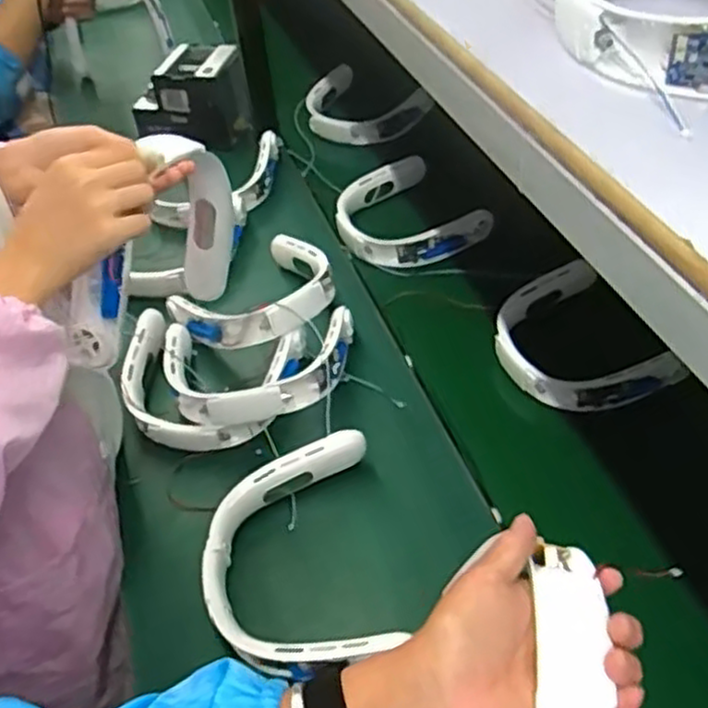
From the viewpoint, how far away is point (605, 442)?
846 mm

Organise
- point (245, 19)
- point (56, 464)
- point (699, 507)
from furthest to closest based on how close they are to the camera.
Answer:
point (245, 19) > point (699, 507) > point (56, 464)

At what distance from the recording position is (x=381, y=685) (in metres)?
0.376

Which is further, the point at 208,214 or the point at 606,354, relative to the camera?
the point at 606,354

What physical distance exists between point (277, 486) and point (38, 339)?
349mm

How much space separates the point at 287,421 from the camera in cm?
90.8

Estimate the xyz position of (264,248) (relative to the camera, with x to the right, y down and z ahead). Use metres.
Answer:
(-0.143, -0.168, 1.176)

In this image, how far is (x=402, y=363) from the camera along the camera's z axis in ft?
3.227

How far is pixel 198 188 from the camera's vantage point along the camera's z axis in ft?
2.515

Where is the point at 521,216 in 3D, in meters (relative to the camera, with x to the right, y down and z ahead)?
(0.250, -0.206, 1.103)

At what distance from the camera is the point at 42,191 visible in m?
0.552

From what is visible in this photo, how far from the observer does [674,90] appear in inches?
17.92

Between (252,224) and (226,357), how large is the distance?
0.310 m

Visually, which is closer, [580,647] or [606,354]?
[580,647]

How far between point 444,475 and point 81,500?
0.385m

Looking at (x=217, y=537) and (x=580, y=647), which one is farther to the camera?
(x=217, y=537)

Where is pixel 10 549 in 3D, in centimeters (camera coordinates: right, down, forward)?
(-29.0, 16.5, 62.3)

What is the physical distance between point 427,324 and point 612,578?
61.0cm

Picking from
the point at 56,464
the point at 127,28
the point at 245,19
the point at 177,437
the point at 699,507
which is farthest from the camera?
the point at 127,28

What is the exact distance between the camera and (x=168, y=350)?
93.7 cm

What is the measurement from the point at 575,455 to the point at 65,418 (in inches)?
21.88

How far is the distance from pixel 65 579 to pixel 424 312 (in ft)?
1.877

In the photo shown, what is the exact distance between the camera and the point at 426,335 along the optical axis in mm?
1009
